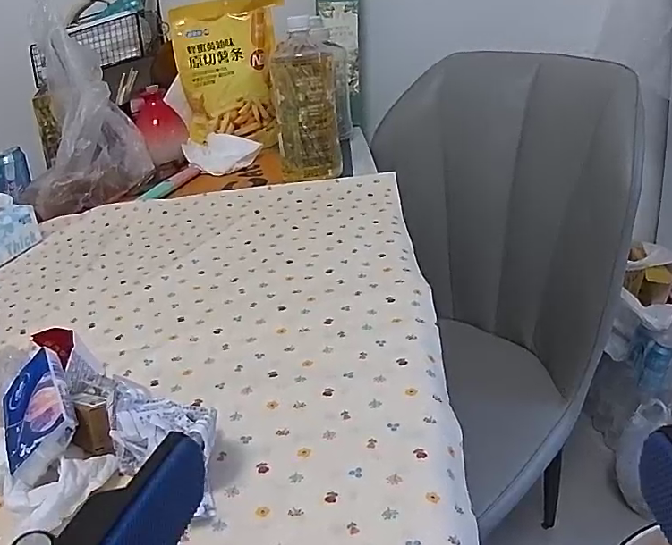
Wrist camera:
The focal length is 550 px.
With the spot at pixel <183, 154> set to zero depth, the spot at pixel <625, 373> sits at 14.3 centimetres.
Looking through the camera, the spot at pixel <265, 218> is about 64.0 centimetres away.
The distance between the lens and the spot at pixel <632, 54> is 103.1 centimetres.
